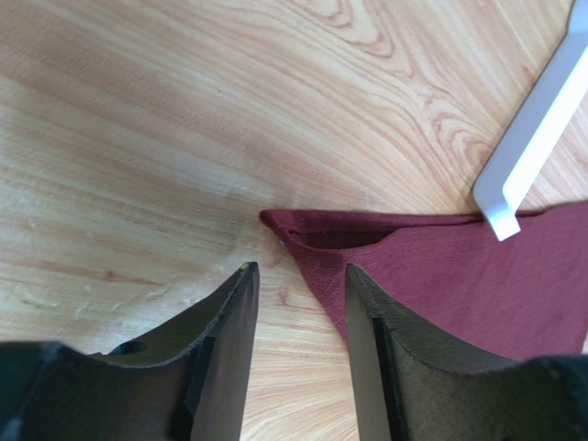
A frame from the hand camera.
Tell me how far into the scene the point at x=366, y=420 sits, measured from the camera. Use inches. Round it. 4 inches.
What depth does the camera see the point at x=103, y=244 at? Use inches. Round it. 5 inches.
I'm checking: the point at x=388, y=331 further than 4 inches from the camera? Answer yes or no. No.
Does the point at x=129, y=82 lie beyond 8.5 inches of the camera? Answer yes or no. No.
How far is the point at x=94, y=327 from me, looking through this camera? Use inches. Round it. 5 inches.
